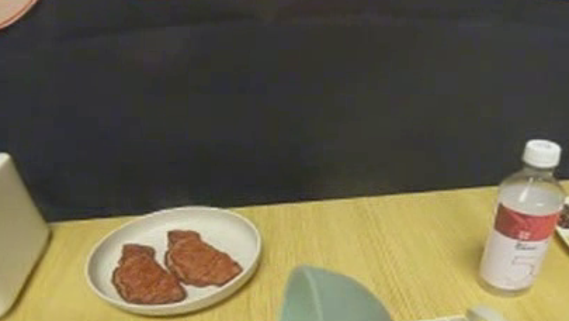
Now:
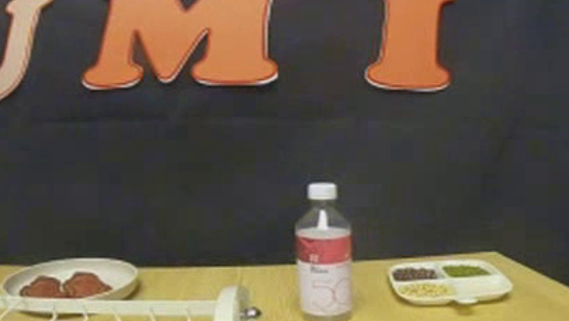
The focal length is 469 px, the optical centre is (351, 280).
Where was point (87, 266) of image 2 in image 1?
[181, 220]
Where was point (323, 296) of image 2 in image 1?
[520, 271]
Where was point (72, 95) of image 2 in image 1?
[117, 0]
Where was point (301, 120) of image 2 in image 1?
[435, 20]
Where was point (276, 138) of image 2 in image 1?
[404, 40]
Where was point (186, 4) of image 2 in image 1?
out of view
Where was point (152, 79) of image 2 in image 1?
out of view
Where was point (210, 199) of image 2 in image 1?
[325, 114]
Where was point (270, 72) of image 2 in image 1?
out of view
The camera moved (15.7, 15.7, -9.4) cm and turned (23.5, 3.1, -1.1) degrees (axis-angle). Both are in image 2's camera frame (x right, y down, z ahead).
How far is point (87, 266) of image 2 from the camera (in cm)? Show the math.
Match in image 1: (181, 220)
Lens distortion: too large to triangulate
Depth ≈ 61.8 cm
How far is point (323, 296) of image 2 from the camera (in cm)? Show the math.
Match in image 1: (520, 271)
Lens distortion: too large to triangulate
Depth ≈ 48.2 cm
